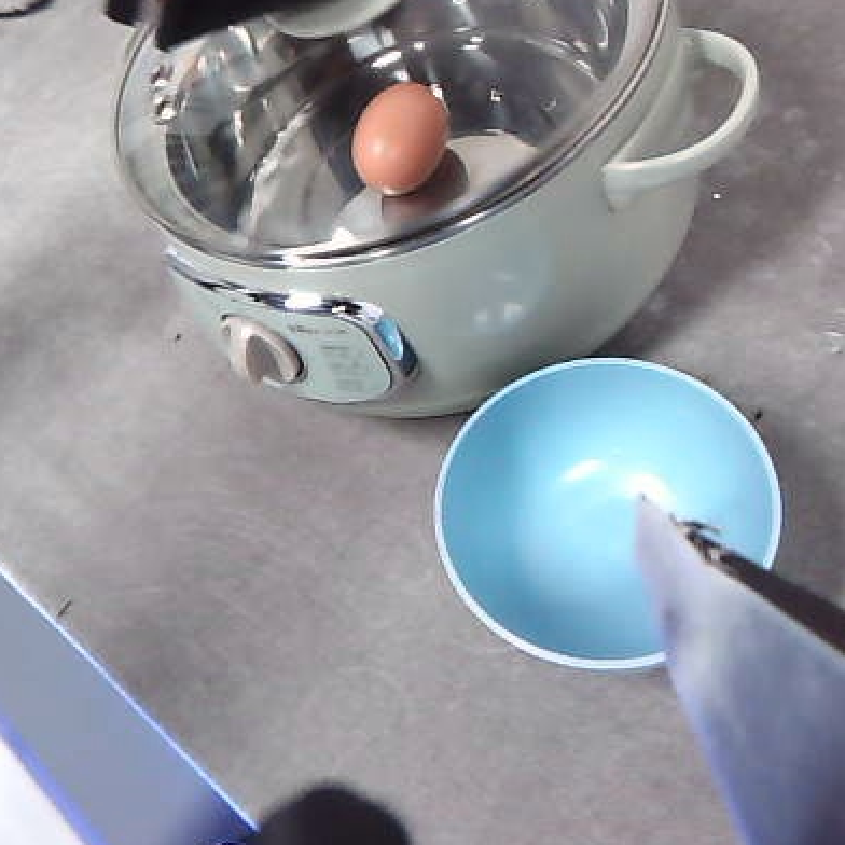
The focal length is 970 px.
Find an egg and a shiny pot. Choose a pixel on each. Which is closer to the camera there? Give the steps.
Egg: at (406, 126), depth ≈ 44.9 cm
Shiny pot: at (352, 298), depth ≈ 36.9 cm
Compare the depths: 36.9 < 44.9
Closer: shiny pot
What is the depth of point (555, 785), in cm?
35.8
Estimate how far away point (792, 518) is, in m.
0.381
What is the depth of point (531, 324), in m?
0.387
